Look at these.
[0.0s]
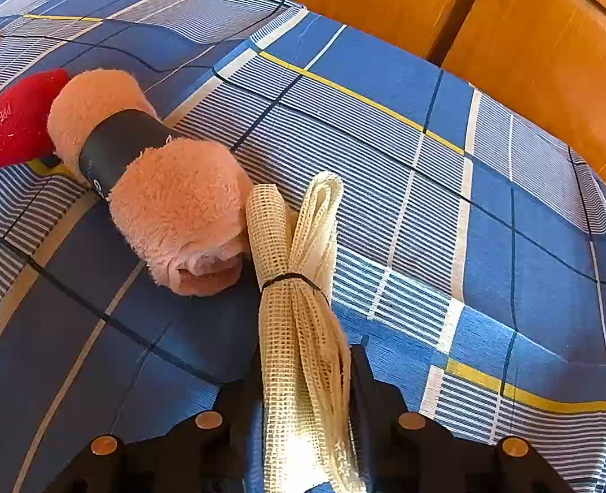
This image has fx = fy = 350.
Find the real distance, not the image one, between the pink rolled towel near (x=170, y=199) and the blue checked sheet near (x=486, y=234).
About 17.4 cm

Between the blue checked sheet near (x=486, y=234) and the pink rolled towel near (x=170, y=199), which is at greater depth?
The blue checked sheet

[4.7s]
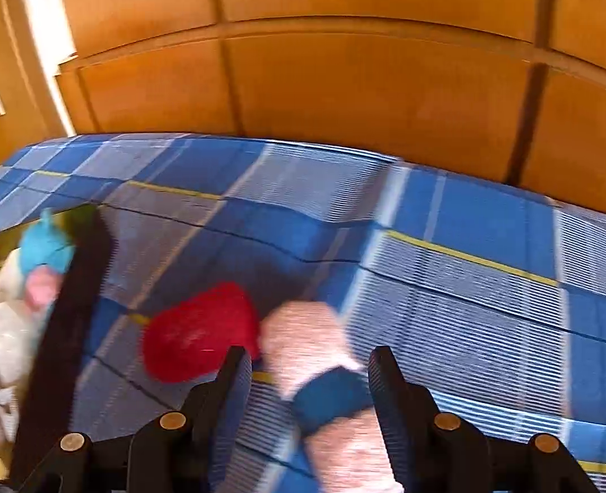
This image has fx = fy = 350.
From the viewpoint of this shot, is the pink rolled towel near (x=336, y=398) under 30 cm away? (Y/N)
Y

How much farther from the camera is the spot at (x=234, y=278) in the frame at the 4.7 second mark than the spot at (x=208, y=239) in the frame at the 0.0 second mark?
16.5 cm

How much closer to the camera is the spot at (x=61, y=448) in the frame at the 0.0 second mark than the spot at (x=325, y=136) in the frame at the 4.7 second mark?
35.5 cm

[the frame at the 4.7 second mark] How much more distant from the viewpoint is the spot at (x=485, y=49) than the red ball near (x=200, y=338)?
About 6.8 cm

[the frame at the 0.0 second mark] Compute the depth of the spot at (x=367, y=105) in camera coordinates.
About 22.3 cm

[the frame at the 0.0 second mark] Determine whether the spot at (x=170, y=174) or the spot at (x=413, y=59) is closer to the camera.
The spot at (x=170, y=174)

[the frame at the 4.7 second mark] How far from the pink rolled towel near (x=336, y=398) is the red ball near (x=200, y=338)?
About 9.6 cm

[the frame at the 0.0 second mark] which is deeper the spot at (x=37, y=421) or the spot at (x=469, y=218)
The spot at (x=469, y=218)

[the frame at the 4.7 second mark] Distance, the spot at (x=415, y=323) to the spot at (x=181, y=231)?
About 23.0 cm

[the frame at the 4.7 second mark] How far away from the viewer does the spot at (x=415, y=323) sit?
About 23.2 cm

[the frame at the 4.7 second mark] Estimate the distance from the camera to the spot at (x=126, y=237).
About 33.5 cm

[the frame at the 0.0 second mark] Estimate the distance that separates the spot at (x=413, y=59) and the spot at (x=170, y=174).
About 25.5 cm

